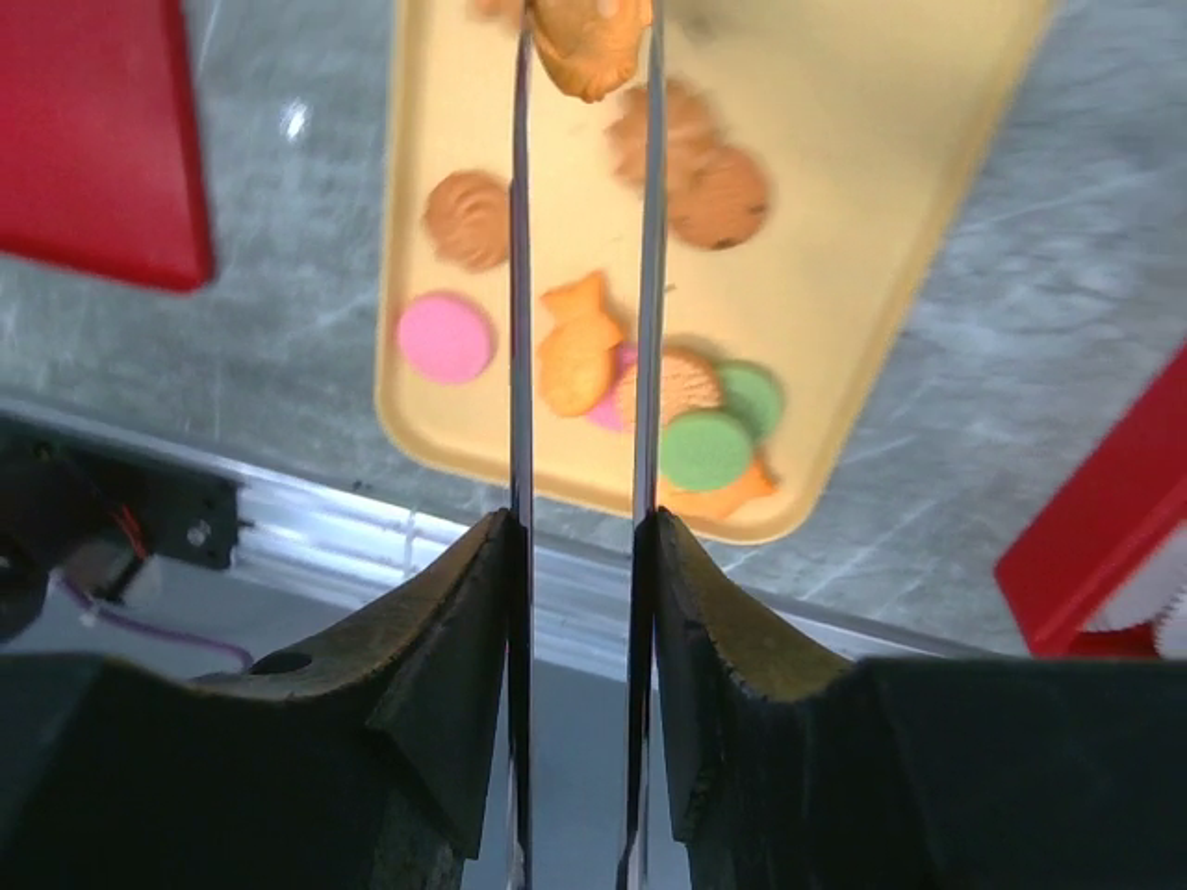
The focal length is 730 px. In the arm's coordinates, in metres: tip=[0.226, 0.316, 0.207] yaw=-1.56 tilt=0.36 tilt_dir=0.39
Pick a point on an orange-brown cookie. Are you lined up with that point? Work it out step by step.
Orange-brown cookie: pixel (590, 47)
Spot straight below the gripper: (662, 255)
Error right in the image ≈ -0.014 m
Error up in the image ≈ 0.083 m
Image right, in the arm's axes = (cos(yaw), sin(yaw)) = (cos(-1.56), sin(-1.56)) = (0.011, -1.000)
Image up, in the arm's axes = (-sin(yaw), cos(yaw)) = (1.000, 0.011)
Move = error right * image right + error up * image up = -0.014 * (0.011, -1.000) + 0.083 * (1.000, 0.011) = (0.083, 0.015) m
Target = tip + move = (0.226, 0.316) + (0.083, 0.015) = (0.309, 0.331) m
Distance to move = sqrt(0.083^2 + 0.015^2) = 0.084 m
Lined up (within 0.02 m)? 0.084 >= 0.02, so no
